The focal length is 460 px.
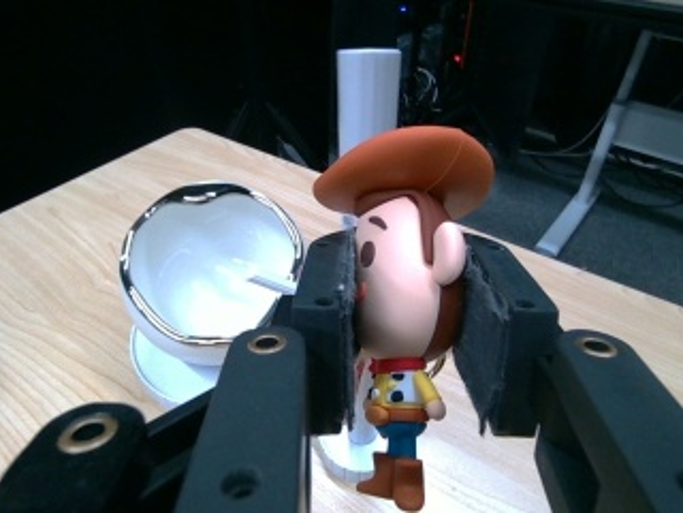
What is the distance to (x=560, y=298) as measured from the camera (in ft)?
1.35

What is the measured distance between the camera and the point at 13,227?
0.52 metres

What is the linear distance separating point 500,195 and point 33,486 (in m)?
1.75

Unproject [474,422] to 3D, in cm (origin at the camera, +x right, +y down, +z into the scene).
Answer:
(9.5, 11.8, 32.4)

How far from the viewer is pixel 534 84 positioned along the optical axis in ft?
4.80

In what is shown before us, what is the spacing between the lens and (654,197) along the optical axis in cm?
162.4

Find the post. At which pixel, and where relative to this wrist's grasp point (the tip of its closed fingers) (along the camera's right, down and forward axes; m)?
[370,97], offset (-0.006, -0.058, 0.033)

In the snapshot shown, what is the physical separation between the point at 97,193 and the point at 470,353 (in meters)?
0.58

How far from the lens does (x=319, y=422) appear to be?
8.5 centimetres

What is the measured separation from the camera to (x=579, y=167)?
179.4 cm

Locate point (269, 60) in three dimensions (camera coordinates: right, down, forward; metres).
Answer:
(-0.221, -0.611, 1.459)

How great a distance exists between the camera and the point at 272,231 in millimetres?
358

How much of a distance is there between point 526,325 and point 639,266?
1.55 metres

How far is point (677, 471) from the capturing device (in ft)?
0.16

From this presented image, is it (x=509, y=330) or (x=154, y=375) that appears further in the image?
(x=154, y=375)

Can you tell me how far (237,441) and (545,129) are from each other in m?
2.19

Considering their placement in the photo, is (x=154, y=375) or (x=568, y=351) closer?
(x=568, y=351)

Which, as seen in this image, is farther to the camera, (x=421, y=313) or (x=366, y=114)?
(x=366, y=114)
